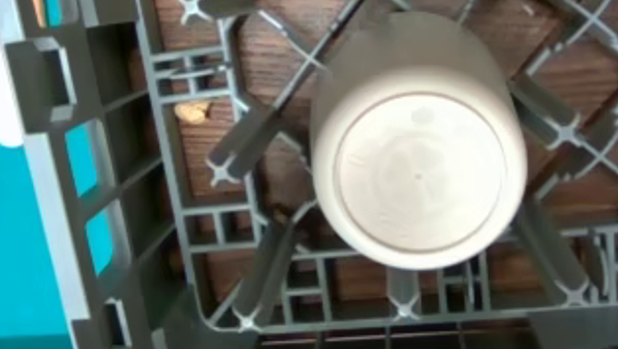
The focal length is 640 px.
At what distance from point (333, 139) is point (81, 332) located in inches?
4.64

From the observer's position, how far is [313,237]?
0.293 meters

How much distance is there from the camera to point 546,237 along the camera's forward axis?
234mm

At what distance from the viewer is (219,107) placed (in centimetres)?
28.9

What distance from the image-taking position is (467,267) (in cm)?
28.7

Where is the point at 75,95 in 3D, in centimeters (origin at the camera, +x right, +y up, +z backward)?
(-8.0, 2.7, -21.5)

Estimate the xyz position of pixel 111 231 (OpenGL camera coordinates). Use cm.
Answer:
(-7.7, -2.2, -24.7)

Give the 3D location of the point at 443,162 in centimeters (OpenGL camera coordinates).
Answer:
(3.5, 0.3, -16.8)

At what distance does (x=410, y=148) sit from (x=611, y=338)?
150 mm

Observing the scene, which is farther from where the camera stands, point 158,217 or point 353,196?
point 158,217

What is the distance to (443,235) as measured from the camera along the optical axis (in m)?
0.173

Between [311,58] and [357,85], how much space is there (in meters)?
0.106

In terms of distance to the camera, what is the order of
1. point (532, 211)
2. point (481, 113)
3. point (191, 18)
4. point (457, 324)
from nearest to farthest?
point (481, 113) < point (191, 18) < point (532, 211) < point (457, 324)

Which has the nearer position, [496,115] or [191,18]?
[496,115]

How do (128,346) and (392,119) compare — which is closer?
(392,119)

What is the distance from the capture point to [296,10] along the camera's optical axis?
0.275 metres

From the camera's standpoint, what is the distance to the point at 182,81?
28.5 centimetres

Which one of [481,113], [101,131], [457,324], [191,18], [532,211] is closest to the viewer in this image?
[481,113]

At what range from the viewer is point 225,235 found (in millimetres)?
297

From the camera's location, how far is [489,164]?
6.55 inches

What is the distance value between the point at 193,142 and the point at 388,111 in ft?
0.490

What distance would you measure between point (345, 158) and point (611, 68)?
0.153 metres
